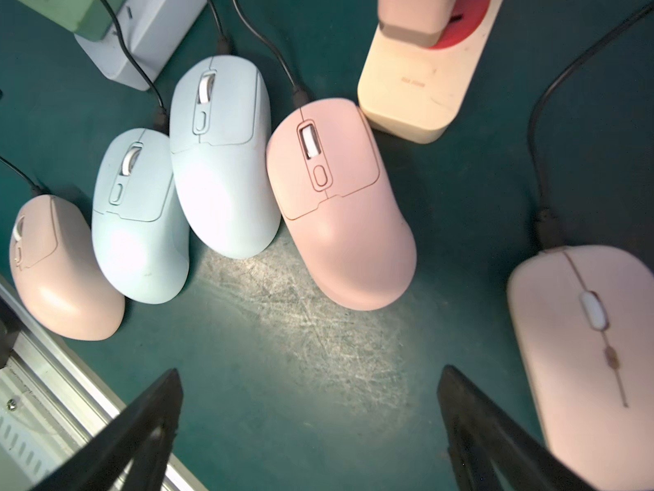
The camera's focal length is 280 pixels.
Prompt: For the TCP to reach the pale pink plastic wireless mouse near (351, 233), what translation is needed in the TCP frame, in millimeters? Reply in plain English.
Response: Using the gripper's own axes, the move from the fingertips to the pale pink plastic wireless mouse near (351, 233) is 23 mm to the right, 28 mm up and 60 mm forward.

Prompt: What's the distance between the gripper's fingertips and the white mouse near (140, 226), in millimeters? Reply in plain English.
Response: From the fingertips, the distance to the white mouse near (140, 226) comes to 131 mm.

